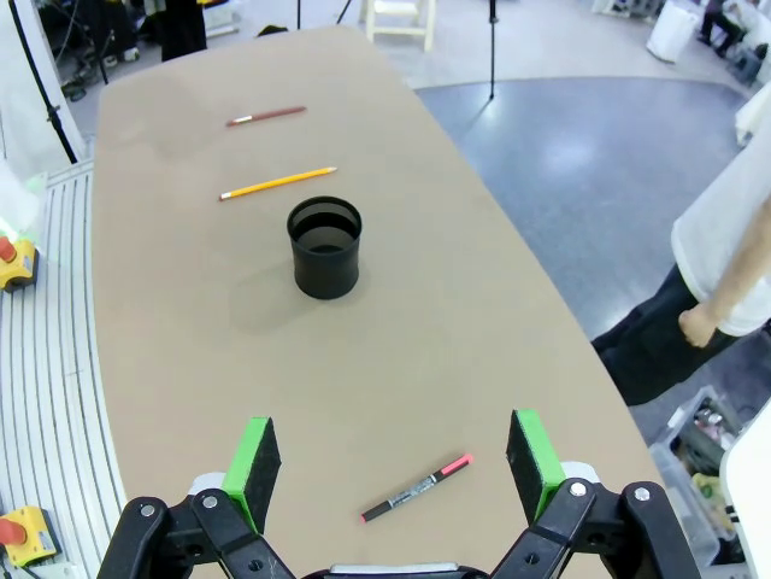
The real-world distance between the pen holder at (325, 223) and the pencil at (328, 169) is approximately 0.16 m.
Side to side, the width of the pen holder is about 0.07 m.
Of the pen holder and the pencil at (328, 169), the one in front from the camera's view is the pen holder.
At full length, the pen holder measures close to 0.12 m.
